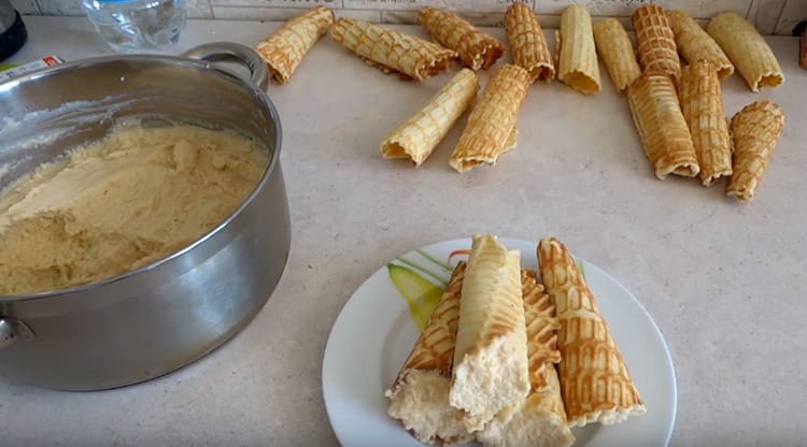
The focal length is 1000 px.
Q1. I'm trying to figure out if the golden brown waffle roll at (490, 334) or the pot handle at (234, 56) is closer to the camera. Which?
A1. The golden brown waffle roll sits closer.

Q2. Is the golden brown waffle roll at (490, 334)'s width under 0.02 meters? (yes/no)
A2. no

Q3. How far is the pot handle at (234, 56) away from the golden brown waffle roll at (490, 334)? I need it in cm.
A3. Best guess: 33.4 centimeters.

